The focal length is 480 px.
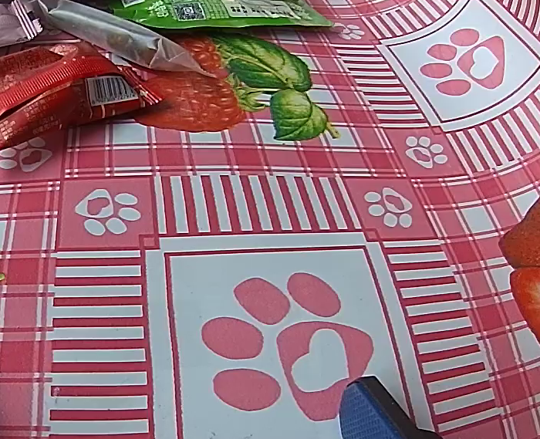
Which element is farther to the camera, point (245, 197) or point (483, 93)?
point (483, 93)

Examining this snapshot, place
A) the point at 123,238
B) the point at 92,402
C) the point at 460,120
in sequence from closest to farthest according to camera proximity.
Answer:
the point at 92,402, the point at 123,238, the point at 460,120

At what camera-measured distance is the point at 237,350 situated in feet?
0.44

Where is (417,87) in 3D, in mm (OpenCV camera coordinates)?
(81, -68, 239)

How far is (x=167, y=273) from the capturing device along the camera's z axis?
0.14 meters

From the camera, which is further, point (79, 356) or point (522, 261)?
point (522, 261)

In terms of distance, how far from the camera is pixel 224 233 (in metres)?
0.16

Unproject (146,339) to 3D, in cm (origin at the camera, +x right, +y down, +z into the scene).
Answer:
(-3.4, 3.4, 12.8)

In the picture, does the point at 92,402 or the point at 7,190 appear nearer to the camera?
the point at 92,402

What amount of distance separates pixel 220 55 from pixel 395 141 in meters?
0.09

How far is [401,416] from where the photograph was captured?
0.10 meters

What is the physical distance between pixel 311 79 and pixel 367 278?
0.11 metres

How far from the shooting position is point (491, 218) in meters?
0.19

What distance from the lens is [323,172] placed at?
0.19m

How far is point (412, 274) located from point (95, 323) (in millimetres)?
108

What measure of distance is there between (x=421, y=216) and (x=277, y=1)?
6.36 inches

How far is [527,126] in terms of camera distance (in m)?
0.20

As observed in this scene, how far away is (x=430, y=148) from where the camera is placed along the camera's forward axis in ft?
0.69

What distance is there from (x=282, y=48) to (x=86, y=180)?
134 millimetres

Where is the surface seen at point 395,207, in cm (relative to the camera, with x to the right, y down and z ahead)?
(5.0, -0.5, 18.4)

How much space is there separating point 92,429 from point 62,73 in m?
0.13

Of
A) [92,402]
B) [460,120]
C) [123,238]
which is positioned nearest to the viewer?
[92,402]

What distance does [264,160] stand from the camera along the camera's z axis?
18.4 centimetres
